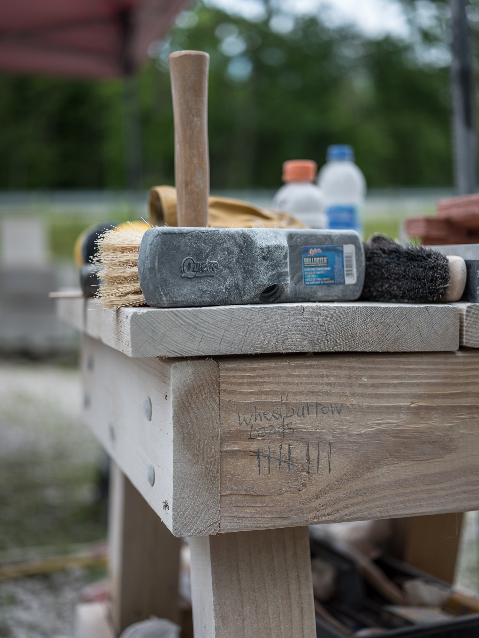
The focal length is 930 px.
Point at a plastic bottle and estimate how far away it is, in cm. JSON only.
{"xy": [342, 189], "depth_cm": 112.7}
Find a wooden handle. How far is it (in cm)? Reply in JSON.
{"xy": [190, 135], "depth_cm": 77.3}
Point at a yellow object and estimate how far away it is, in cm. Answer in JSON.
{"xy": [217, 211], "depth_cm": 91.0}
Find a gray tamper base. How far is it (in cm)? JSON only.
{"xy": [249, 266], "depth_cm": 70.4}
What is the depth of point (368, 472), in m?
0.711
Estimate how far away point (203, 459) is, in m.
0.674
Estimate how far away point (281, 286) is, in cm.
72.4
